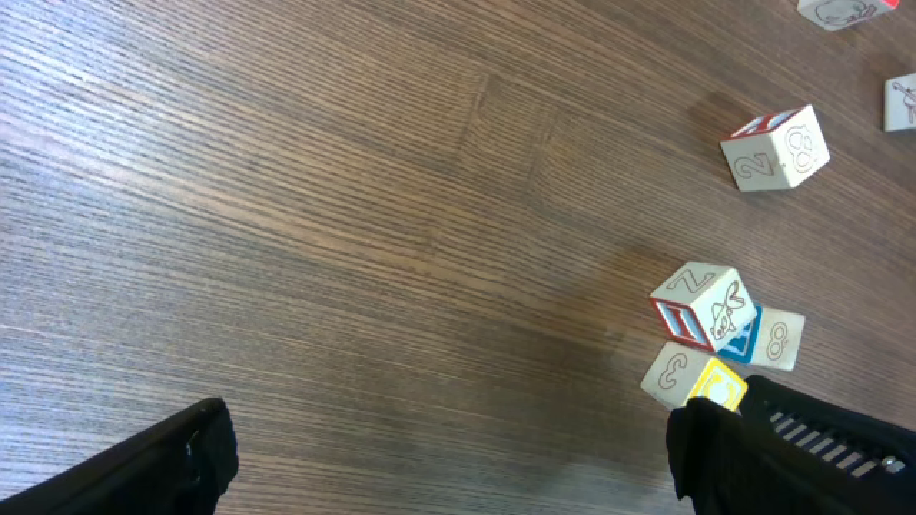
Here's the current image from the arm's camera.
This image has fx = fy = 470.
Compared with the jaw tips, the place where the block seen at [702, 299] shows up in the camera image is higher.
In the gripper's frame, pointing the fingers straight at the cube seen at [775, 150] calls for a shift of 149 millimetres to the right and 23 millimetres up.
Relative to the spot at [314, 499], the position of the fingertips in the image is higher.
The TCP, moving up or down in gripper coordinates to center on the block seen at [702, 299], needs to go 37 millimetres down.
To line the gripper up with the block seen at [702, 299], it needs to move 111 millimetres to the right.
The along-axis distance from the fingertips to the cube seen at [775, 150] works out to 147 millimetres.
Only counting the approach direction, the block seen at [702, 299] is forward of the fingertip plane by 111 millimetres.
